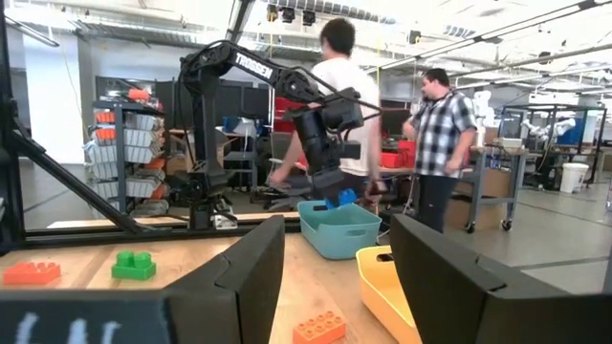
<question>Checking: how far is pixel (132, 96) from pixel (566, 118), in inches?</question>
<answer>Approximately 238 inches.</answer>
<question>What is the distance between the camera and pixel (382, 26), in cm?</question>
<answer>Approximately 430 centimetres.</answer>
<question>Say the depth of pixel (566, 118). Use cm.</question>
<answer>Approximately 485 centimetres.</answer>
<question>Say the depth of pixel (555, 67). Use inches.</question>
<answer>Approximately 192 inches.</answer>
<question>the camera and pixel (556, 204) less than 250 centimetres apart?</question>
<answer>No.</answer>
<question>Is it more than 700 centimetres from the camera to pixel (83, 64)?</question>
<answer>No.</answer>
